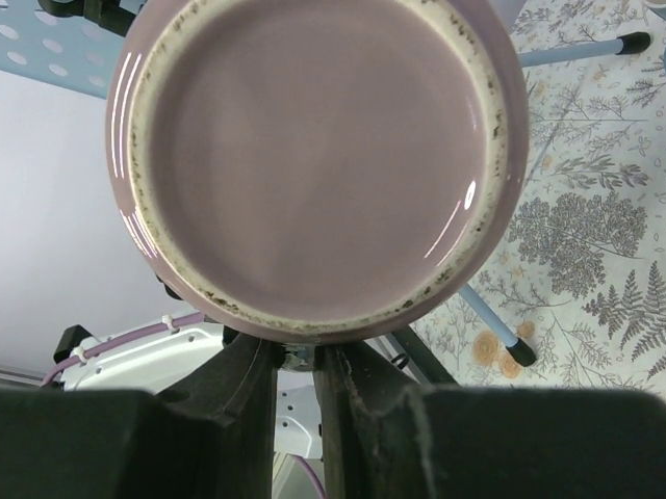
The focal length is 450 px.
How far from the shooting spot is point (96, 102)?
0.560 m

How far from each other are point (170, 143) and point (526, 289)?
0.471m

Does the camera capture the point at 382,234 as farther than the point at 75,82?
No

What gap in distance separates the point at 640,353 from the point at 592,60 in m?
0.323

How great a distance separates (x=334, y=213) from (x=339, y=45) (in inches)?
1.25

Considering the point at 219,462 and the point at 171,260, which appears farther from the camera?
the point at 171,260

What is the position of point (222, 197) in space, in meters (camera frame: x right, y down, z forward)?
(-0.023, -0.011, 0.092)

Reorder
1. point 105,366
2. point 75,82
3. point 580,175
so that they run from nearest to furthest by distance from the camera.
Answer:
point 105,366 < point 580,175 < point 75,82

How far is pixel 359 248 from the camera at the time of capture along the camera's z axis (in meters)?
0.094

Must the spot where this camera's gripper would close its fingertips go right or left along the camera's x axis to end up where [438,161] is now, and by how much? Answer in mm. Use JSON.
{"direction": "right", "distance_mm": 32}

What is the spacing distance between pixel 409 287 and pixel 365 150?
0.030m

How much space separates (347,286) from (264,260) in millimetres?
18

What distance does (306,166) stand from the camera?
0.090m

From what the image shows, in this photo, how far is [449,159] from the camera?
8.9 centimetres

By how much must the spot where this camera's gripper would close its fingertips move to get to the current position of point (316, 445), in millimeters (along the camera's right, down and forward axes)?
(-5, 178, 302)

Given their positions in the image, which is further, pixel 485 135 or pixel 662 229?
pixel 662 229

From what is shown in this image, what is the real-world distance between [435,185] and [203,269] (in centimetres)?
5.0

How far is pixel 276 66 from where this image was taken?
0.085 m

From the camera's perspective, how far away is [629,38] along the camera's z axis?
453 millimetres

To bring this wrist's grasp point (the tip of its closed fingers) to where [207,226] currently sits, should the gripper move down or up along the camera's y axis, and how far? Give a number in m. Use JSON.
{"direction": "up", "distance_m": 0.025}

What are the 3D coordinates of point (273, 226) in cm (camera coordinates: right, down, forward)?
(-1.3, -0.5, 9.3)

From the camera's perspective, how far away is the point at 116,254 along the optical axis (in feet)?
2.144

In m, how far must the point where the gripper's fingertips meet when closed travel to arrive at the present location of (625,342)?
0.348

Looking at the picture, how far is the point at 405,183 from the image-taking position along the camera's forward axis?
0.091 meters

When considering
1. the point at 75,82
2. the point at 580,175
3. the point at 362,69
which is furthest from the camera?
the point at 75,82

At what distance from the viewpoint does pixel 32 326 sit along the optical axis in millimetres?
680

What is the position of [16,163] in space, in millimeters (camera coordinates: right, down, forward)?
(-428, -116, 576)
